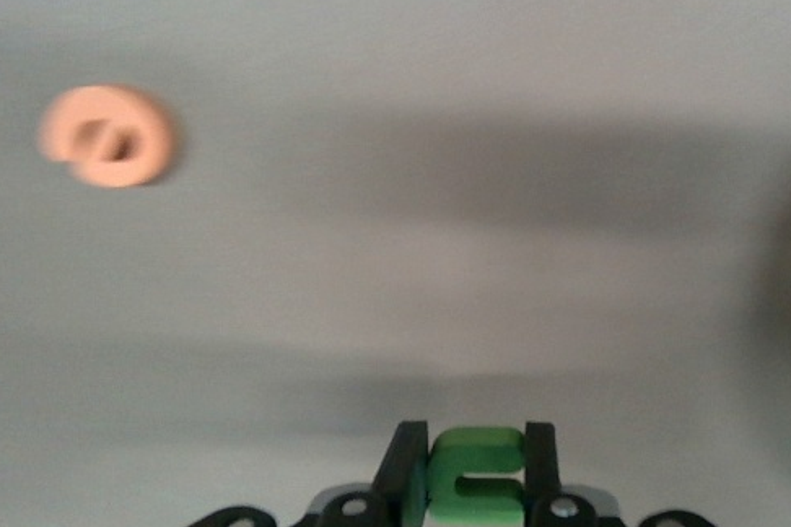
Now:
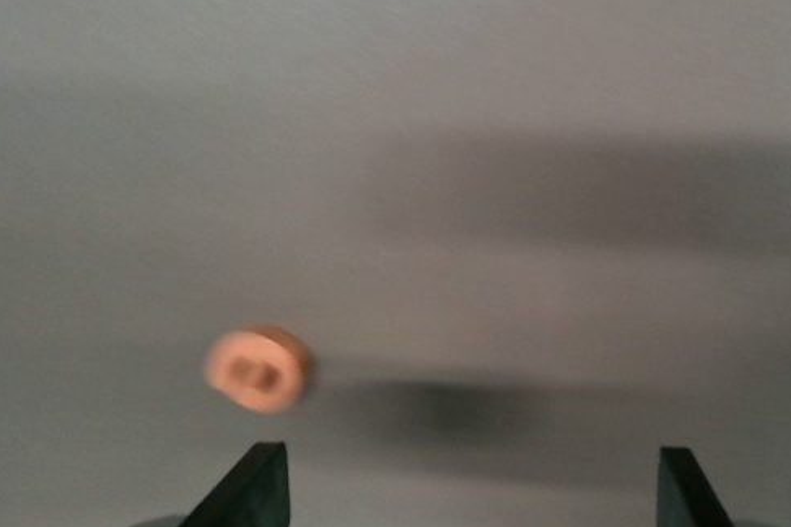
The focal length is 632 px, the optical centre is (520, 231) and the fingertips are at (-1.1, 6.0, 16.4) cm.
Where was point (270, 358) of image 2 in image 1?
[129, 119]
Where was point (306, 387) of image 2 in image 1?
[173, 158]
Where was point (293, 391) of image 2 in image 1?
[154, 160]
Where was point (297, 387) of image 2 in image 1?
[159, 156]
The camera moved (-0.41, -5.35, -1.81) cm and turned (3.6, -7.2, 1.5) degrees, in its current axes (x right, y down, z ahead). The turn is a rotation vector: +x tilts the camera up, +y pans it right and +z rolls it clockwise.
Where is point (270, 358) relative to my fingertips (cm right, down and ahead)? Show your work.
In image 1: (129, 119)
Lens distortion: small
With the camera's turn undone = (129, 119) rotated by (-3.6, 7.2, -1.5) degrees = (232, 174)
Disparity in y = 174 - 358 = -184 px
Pixels from centre = 174 - 231 = -57 px
Depth = (focal length * move down - pixels from centre * move ahead) / disparity = (632 * (-5.35) - (-57) * (-1.81)) / (-184) = (-3381.2 - 103.17) / (-184) = -3484.37 / (-184) = 18.9 cm
Right of the camera = (x - centre x) * depth / focal length = (270 - 520) * 18.9 / 632 = -7.5 cm
Down from the camera = (y - centre y) * depth / focal length = (358 - 231) * 18.9 / 632 = 3.8 cm
From the fingertips = (right, down, depth) - fingertips = (-7.5, 3.8, 18.9) - (-1.1, 6.0, 16.4) = (-6.4, -2.2, 2.5) cm
If I closed now, would that point be between the fingertips? no
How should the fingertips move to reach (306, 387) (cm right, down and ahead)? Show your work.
In image 1: (173, 158)
Lens distortion: small
With the camera's turn undone = (173, 158) rotated by (-3.6, 7.2, -1.5) degrees = (270, 209)
Disparity in y = 209 - 387 = -178 px
Pixels from centre = 209 - 231 = -22 px
Depth = (focal length * move down - pixels from centre * move ahead) / disparity = (632 * (-5.35) - (-22) * (-1.81)) / (-178) = (-3381.2 - 39.82) / (-178) = -3421.02 / (-178) = 19.2 cm
Right of the camera = (x - centre x) * depth / focal length = (306 - 520) * 19.2 / 632 = -6.5 cm
Down from the camera = (y - centre y) * depth / focal length = (387 - 231) * 19.2 / 632 = 4.7 cm
From the fingertips = (right, down, depth) - fingertips = (-6.5, 4.7, 19.2) - (-1.1, 6.0, 16.4) = (-5.4, -1.3, 2.8) cm
If I closed now, would that point be between the fingertips? no
